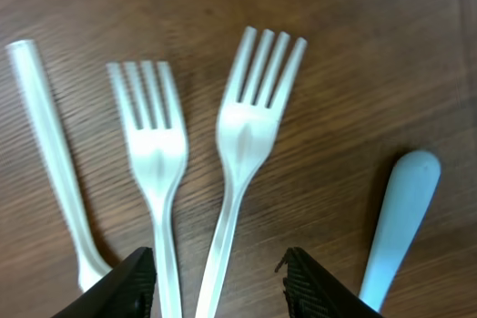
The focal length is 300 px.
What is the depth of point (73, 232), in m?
0.147
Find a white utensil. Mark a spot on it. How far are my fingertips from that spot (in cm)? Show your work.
Where the fingertips would meet: pixel (219, 261), depth ~ 9.5 cm
White utensil: pixel (415, 174), depth ~ 13.1 cm
Forward = object depth - fingertip depth = 13.1 - 9.5 = 3.6 cm
Right of the fingertips ~ 8.8 cm
Down from the fingertips ~ -2.6 cm
Straight-line distance = sqrt(forward**2 + right**2 + down**2) = sqrt(3.6**2 + 8.8**2 + (-2.6)**2) = 9.9 cm
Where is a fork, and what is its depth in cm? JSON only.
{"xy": [249, 115], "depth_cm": 12.9}
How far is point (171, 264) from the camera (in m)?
0.154
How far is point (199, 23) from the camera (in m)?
0.122
